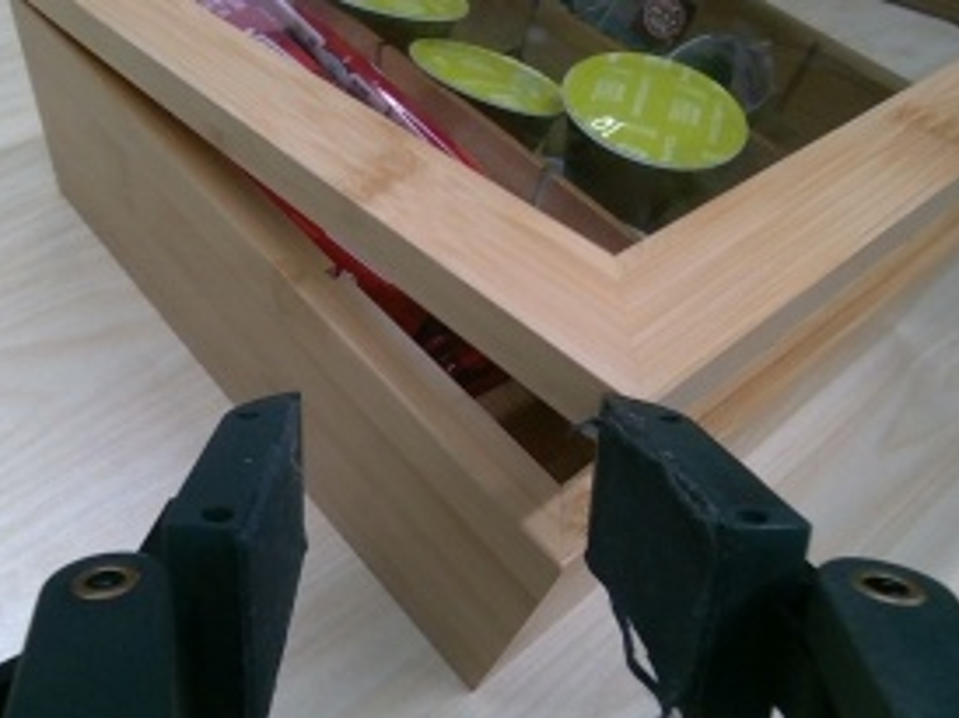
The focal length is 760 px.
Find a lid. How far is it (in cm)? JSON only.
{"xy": [642, 103], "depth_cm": 21.1}
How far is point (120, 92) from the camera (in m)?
0.196
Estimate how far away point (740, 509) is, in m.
0.071
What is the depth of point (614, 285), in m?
0.104
